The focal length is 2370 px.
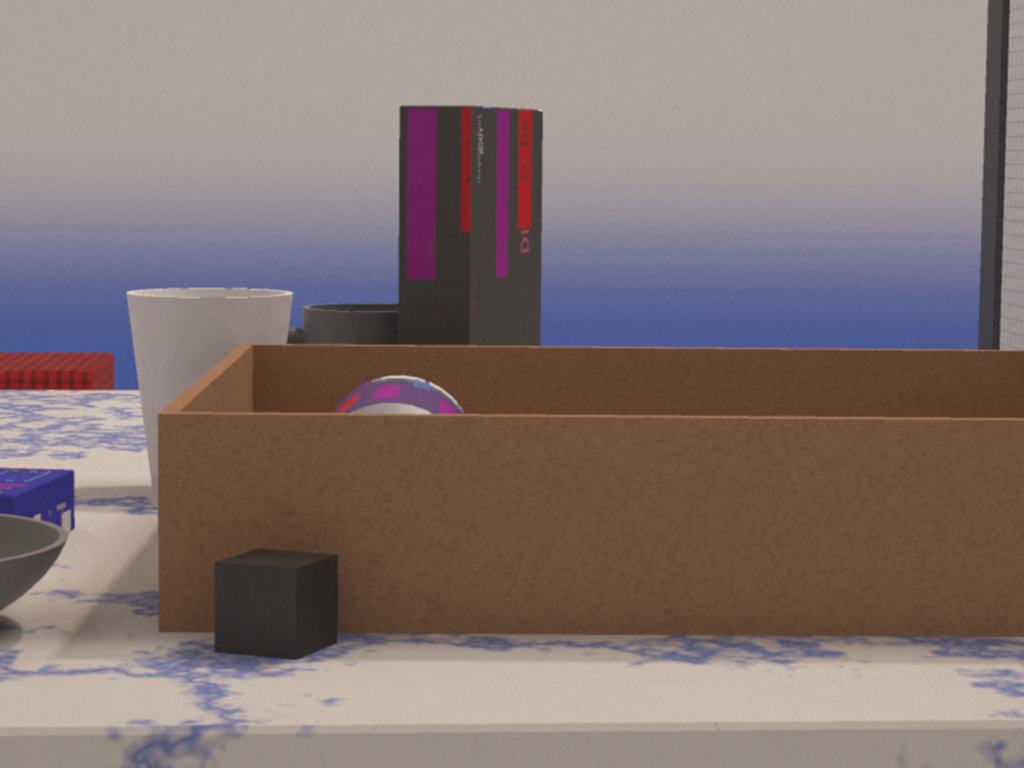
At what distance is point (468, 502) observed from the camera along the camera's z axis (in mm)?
805

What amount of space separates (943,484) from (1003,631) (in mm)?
55

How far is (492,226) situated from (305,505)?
0.373 m

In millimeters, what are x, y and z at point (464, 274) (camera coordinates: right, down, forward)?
(-23, -52, 1130)

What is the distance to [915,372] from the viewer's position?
110.0 cm

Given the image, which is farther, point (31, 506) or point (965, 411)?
point (965, 411)

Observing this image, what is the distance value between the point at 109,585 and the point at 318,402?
0.222 metres

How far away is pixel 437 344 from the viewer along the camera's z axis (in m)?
1.139

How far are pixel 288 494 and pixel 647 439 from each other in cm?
12.3

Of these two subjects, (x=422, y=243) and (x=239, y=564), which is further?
(x=422, y=243)

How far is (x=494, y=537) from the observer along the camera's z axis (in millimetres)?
807

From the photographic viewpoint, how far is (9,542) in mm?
851

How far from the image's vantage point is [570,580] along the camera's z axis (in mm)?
809

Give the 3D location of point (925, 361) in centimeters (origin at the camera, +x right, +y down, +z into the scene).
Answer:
(19.2, -1.0, 110.0)

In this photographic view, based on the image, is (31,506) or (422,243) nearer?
(31,506)

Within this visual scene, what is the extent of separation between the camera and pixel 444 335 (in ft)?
3.730

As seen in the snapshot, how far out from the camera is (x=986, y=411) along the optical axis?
3.619 ft

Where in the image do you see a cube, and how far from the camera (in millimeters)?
(276, 603), 766 millimeters
